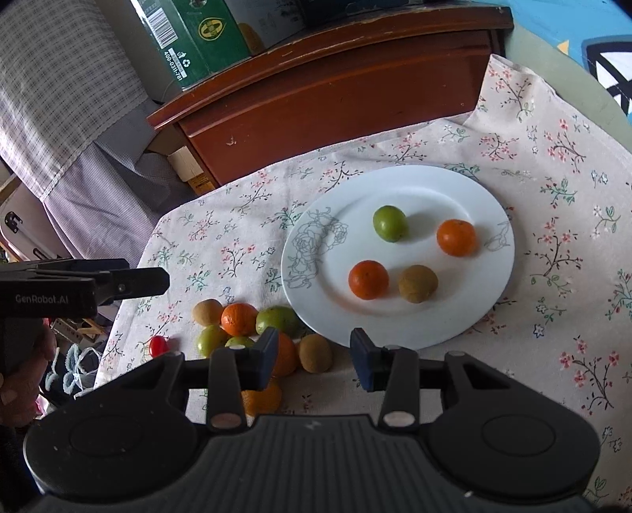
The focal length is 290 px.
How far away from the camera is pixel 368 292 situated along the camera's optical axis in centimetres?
21.1

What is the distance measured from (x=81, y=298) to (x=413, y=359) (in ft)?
0.497

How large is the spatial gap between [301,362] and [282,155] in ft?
0.972

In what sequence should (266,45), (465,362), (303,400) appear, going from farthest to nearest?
(266,45)
(303,400)
(465,362)

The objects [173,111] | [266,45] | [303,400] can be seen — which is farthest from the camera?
[173,111]

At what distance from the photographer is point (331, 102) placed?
0.324 m

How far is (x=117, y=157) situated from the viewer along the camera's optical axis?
465mm

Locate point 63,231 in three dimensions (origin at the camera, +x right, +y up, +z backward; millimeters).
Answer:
(-606, 84, -521)

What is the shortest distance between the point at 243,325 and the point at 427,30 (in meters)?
0.355

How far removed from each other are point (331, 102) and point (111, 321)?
92.3cm

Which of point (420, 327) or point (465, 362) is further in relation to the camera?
point (420, 327)

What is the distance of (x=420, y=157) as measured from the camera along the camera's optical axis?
313 mm

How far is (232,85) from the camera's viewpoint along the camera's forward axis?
294 millimetres

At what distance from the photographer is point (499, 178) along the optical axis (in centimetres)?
24.2

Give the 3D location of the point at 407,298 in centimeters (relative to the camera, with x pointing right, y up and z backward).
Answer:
(6.7, -2.3, -20.0)

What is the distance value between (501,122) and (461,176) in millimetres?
123

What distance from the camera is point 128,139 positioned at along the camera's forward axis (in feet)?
1.592

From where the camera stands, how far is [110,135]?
0.453m

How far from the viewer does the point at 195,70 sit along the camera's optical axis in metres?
0.282

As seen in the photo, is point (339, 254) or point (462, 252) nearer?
point (462, 252)

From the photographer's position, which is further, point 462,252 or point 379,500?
point 462,252

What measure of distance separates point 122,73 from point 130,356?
1.967 ft

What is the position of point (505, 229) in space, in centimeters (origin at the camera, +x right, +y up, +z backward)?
(15.6, 3.0, -19.9)
